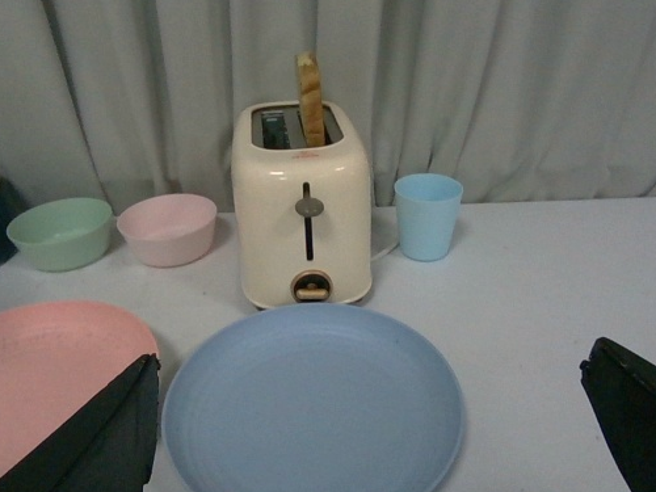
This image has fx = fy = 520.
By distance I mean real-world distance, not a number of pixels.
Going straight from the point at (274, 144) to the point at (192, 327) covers 19.6 cm.
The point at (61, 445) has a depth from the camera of 7.1 cm.
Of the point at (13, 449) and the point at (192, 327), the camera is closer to the point at (13, 449).
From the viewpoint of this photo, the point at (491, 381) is 44.4 cm away.
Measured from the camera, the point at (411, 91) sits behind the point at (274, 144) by 11.4 cm.
